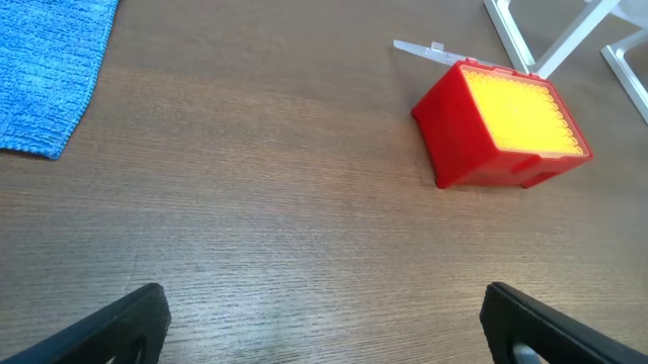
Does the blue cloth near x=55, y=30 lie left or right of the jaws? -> In the photo, the blue cloth near x=55, y=30 is found to the left of the gripper.
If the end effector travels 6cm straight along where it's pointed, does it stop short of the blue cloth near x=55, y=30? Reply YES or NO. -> YES.
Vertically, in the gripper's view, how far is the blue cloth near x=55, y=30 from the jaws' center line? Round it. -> In the gripper's frame, the blue cloth near x=55, y=30's up/down displacement from the approach line is 7cm up.
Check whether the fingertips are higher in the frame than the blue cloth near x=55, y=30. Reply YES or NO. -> NO.
